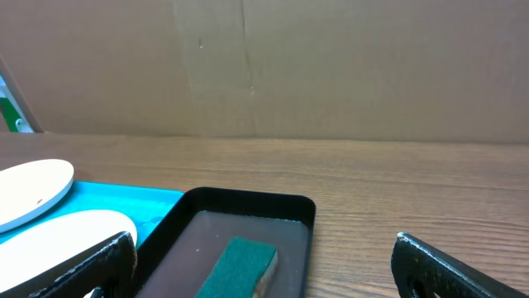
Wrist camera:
### Where does the sponge lie vertically with respect to the gripper's line of approach, according to the wrist camera, in cm?
You need 15.7 cm down.

### How far across, left or right, is the sponge from the jaws, in cm?
About 2.3 cm to the left.

### Give the along-axis distance from the fingertip plane to the sponge. Use cm.
Something like 11.7 cm.

